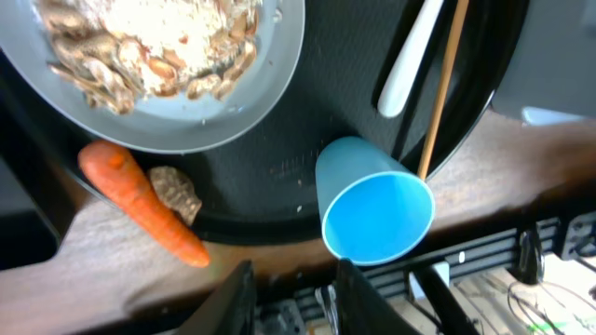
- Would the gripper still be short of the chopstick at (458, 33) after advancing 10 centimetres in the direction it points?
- Yes.
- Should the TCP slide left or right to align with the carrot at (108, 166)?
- For the carrot at (108, 166), it's left.
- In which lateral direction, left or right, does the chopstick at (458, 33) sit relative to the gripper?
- Looks like right.
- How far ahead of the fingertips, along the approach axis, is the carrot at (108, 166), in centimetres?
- 12.2 centimetres ahead.
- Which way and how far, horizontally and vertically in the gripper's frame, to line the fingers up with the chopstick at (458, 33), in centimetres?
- Shift 11.7 centimetres right and 6.4 centimetres up.
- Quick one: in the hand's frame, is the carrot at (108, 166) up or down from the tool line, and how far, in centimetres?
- It's 2.1 centimetres down.
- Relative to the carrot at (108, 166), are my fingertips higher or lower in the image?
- In the image, the fingertips appear lower than the carrot at (108, 166).
